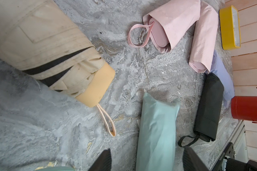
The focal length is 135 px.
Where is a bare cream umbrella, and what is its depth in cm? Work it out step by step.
Pixel: (32, 27)
Edges: (20, 69), (60, 9)
Span in the image = sqrt((60 - 20)**2 + (69 - 9)**2) = 72 px
Actual span ~ 6.0 cm
Distance from the camera = focal length * actual span / span in the image = 135 * 6.0 / 72 = 11.2 cm
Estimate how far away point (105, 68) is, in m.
0.161
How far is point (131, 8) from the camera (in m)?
0.227
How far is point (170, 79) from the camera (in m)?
0.288
